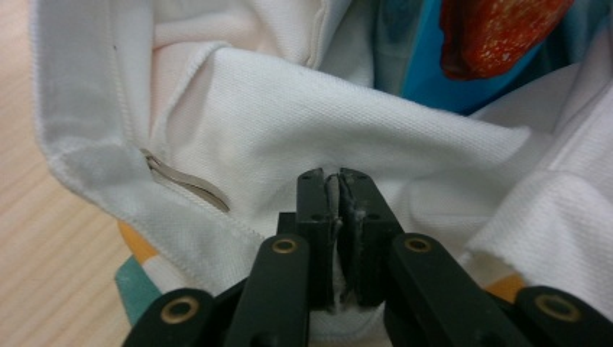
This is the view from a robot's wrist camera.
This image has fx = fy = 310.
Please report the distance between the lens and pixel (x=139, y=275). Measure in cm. 11.9 cm, roughly.
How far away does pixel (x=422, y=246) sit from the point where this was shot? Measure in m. Pixel (x=422, y=246) sits about 0.071 m away.
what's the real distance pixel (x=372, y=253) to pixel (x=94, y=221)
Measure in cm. My estimate is 12.1 cm.
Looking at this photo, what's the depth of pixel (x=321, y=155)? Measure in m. It's about 0.107 m away.
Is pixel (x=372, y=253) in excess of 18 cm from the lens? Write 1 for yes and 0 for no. 0
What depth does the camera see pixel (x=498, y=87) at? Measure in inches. It's roughly 4.7 in from the lens.
